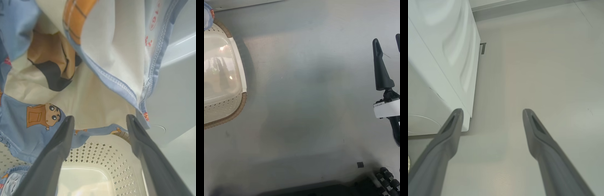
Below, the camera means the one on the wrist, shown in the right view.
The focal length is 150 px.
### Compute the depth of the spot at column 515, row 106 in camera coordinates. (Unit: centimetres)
43.1 cm.

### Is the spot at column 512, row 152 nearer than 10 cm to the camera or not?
No

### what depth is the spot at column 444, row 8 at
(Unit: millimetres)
The camera is 316 mm from the spot at column 444, row 8.

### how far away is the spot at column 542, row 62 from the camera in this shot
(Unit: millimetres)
It's roughly 538 mm from the lens.

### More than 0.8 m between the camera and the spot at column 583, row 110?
No

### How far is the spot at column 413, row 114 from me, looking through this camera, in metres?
That's 0.287 m.

